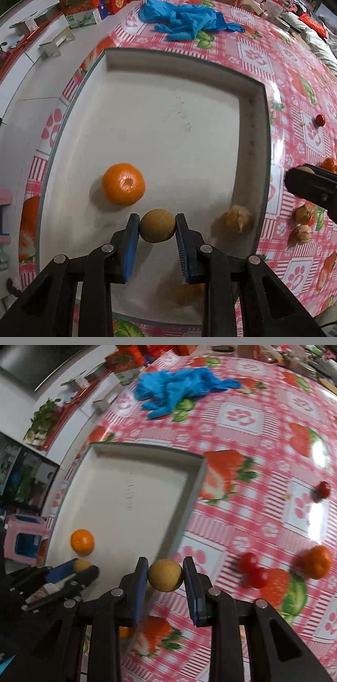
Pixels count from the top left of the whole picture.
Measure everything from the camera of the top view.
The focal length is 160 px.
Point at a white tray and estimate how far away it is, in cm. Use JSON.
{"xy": [252, 109], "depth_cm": 17.3}
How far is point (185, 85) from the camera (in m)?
0.17
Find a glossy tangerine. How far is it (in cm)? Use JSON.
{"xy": [123, 184], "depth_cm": 12.7}
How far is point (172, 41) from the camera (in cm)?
19.7
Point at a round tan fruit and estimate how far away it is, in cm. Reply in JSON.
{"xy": [157, 228], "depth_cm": 10.5}
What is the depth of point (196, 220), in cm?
15.5
